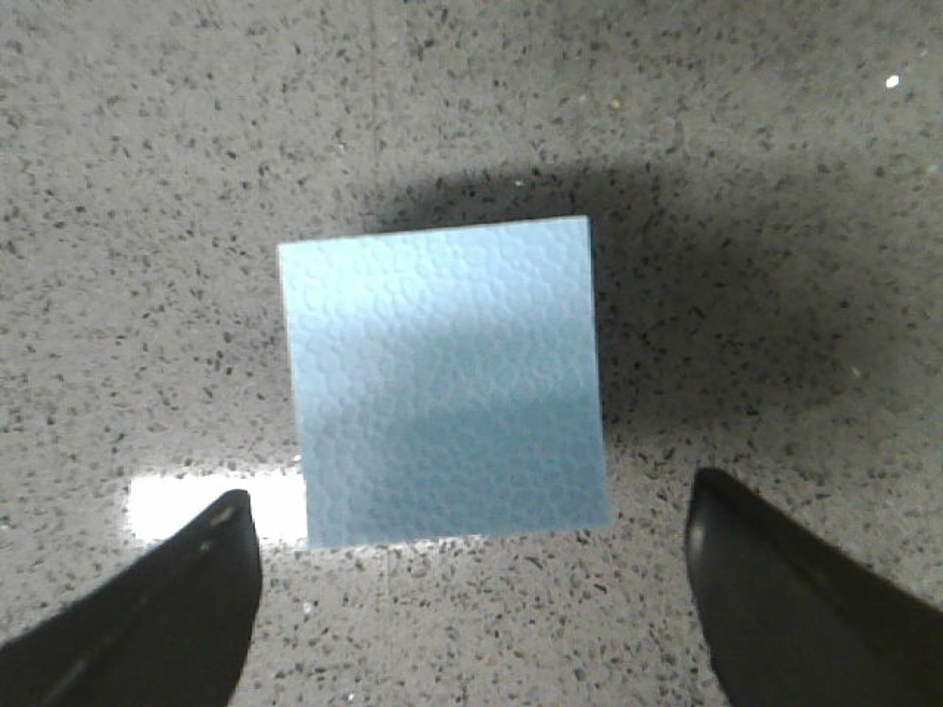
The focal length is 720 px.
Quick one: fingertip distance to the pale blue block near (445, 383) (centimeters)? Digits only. 3.5
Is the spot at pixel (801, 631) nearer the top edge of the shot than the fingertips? no
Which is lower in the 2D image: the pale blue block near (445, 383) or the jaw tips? the jaw tips
